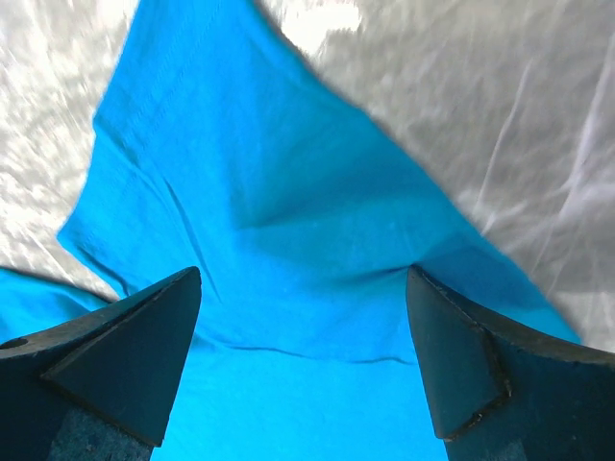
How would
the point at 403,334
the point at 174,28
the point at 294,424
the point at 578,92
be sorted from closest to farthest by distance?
the point at 578,92, the point at 174,28, the point at 403,334, the point at 294,424

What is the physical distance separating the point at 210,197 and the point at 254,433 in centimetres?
20.2

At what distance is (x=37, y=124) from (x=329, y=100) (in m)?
0.140

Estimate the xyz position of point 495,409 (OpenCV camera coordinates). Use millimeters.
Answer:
(36, 36, 74)

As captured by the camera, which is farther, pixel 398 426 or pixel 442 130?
pixel 398 426

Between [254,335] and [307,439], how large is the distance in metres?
0.101

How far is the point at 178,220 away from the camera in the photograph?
0.175 meters

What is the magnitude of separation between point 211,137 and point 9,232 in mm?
179

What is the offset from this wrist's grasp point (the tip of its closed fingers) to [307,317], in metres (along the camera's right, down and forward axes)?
(0.002, 0.024, 0.034)

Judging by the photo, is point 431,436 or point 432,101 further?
point 431,436

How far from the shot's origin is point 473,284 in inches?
5.63

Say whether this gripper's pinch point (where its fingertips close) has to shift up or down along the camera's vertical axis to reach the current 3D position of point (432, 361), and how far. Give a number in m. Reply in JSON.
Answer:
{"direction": "down", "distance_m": 0.022}

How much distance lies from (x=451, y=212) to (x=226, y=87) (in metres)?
0.088

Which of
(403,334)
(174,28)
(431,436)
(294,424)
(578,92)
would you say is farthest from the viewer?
(294,424)

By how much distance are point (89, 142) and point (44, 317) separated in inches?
7.02

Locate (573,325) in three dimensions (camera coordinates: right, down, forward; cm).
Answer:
(9.6, 3.6, 13.9)

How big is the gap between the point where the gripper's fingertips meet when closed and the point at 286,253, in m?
0.018

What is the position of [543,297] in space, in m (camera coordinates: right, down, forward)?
(0.083, 0.025, 0.137)

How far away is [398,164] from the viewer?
0.126 meters

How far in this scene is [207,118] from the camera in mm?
139

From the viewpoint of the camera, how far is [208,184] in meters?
0.156

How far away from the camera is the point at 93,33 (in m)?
0.135

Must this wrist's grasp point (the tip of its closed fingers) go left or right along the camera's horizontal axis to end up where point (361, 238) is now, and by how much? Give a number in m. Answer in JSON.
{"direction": "right", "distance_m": 0.023}

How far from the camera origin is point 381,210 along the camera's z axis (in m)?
0.138

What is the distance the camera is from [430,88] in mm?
110

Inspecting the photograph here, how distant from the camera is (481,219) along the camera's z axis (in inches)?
5.03
